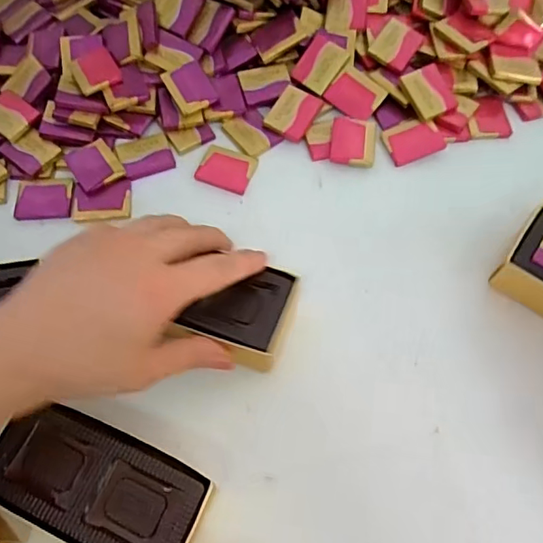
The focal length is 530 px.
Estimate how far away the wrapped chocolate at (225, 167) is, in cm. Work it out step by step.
Edge pixels: (201, 160), (251, 177)
Physical size ≈ 3.9 cm
Apparent size = √((251 − 201)² + (177 − 160)²) = 53 px
Depth = focal length × physical size / apparent size = 530 × 3.9 / 53 = 39.0 cm
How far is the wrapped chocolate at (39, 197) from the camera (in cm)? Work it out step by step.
Edge pixels: (15, 201), (72, 198)
Physical size ≈ 4.1 cm
Apparent size = √((72 − 15)² + (201 − 198)²) = 57 px
Depth = focal length × physical size / apparent size = 530 × 4.1 / 57 = 38.1 cm
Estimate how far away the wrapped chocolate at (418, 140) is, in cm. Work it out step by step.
Edge pixels: (388, 153), (439, 131)
Physical size ≈ 4.2 cm
Apparent size = √((439 − 388)² + (153 − 131)²) = 56 px
Depth = focal length × physical size / apparent size = 530 × 4.2 / 56 = 39.8 cm
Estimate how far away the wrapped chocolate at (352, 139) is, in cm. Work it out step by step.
Edge pixels: (352, 118), (352, 166)
Physical size ≈ 3.6 cm
Apparent size = 166 − 118 = 48 px
Depth = focal length × physical size / apparent size = 530 × 3.6 / 48 = 39.8 cm
